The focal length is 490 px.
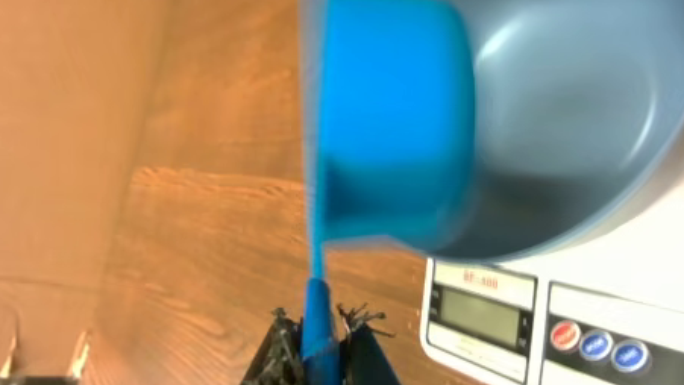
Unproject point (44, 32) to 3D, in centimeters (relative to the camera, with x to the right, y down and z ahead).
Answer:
(-46.4, -25.0, 74.4)

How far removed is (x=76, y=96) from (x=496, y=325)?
77.2 cm

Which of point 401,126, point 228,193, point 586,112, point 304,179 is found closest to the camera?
point 401,126

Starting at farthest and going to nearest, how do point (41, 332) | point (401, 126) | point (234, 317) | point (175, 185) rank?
point (41, 332), point (175, 185), point (234, 317), point (401, 126)

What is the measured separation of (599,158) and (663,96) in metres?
0.038

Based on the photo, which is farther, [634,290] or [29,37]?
[29,37]

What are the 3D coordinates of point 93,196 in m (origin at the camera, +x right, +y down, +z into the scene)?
(-0.424, 0.006, 0.831)

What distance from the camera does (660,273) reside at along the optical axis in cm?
21.0

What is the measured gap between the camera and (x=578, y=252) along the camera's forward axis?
23.6cm

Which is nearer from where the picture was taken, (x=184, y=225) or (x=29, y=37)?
(x=184, y=225)

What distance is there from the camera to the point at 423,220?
139mm

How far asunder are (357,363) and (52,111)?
851 millimetres

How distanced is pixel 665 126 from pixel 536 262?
0.086 m

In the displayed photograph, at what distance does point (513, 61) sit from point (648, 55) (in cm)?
6.8

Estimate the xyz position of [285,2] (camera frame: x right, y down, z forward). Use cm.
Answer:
(-6.7, -22.8, 57.6)

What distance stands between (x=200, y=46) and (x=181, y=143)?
16.4cm

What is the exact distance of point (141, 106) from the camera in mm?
860

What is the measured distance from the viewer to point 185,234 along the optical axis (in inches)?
25.02

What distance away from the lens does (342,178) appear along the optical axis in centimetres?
12.7

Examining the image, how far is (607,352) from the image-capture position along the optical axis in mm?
223

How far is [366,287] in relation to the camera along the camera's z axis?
37.2 cm

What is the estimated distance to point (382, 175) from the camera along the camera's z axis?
130mm

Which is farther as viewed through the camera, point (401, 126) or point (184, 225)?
point (184, 225)
